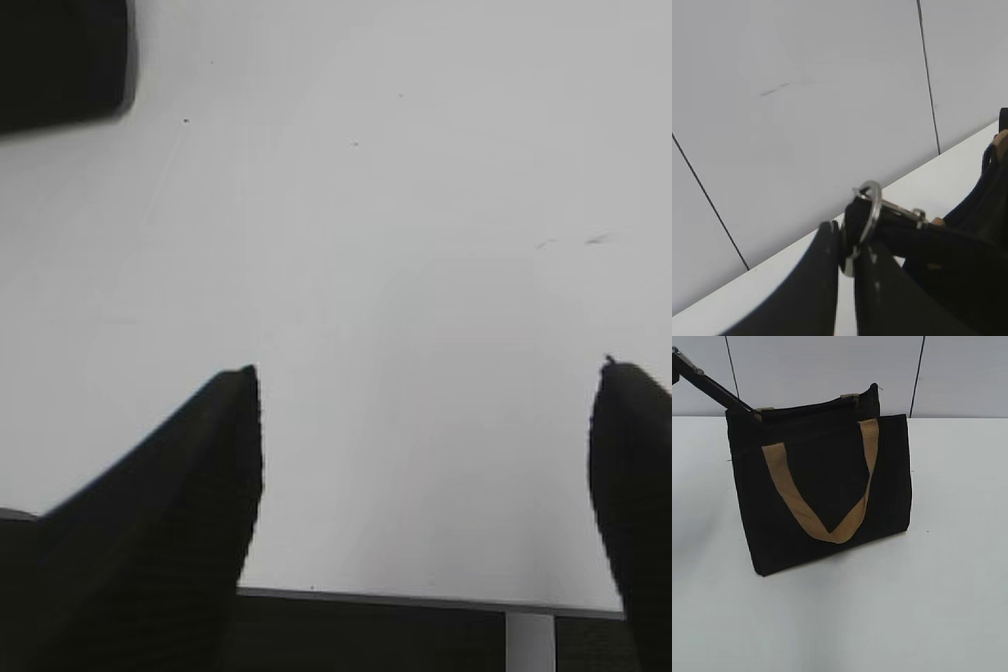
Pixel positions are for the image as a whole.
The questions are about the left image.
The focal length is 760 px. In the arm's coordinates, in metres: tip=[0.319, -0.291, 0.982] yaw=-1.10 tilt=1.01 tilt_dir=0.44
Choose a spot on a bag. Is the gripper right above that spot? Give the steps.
Bag: at (25, 20)
Where the gripper would land: (404, 630)
Gap right in the picture ≈ -0.186 m
Gap up in the picture ≈ 0.267 m
Picture right, in the arm's axes = (cos(yaw), sin(yaw)) = (cos(-1.10), sin(-1.10)) = (0.454, -0.891)
Picture up, in the arm's axes = (-sin(yaw), cos(yaw)) = (0.891, 0.454)
Move = gap right * picture right + gap up * picture up = -0.186 * (0.454, -0.891) + 0.267 * (0.891, 0.454) = (0.153, 0.287) m
Target = tip + move = (0.319, -0.291) + (0.153, 0.287) = (0.472, -0.004) m
Length of the move = sqrt(0.153^2 + 0.287^2) = 0.325 m
Lined up (within 0.02 m)? 0.325 >= 0.02, so no
